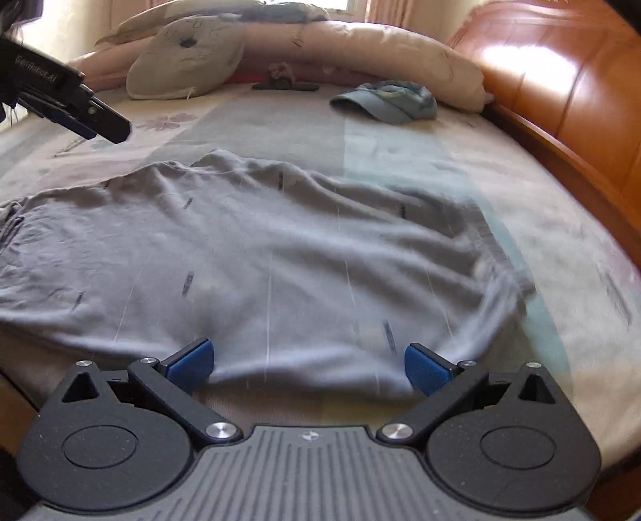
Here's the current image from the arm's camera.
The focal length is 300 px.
Q1. i need the depth for the gray shorts at (257, 256)
A. 35.8 centimeters B. 66.2 centimeters C. 19.3 centimeters D. 10.4 centimeters
A1. C

Q2. Give me the range from the camera to the spot at (377, 116).
A. 101.1 centimeters B. 47.7 centimeters
A2. B

Q3. Of the spot at (536, 273) and the spot at (265, 406), is the latter farther from the camera?
A. Yes B. No
A3. B

Q4. distance camera the spot at (179, 282)
A. 17.2 centimeters B. 41.7 centimeters C. 26.7 centimeters
A4. A

Q5. Find the distance between the spot at (536, 273) and the gray shorts at (257, 256).
A. 23.4 centimeters B. 11.0 centimeters
A5. A

Q6. Tell me how far into the scene the spot at (326, 62) sits, measured from the camera.
A. 39.0 centimeters B. 69.0 centimeters
A6. B

Q7. Tell me if the spot at (164, 228) is beyond 40 centimeters from the camera.
A. Yes B. No
A7. B

Q8. How far off is the spot at (154, 257) from whoever took this picture?
A. 11.1 centimeters B. 30.3 centimeters C. 18.3 centimeters D. 50.2 centimeters
A8. C

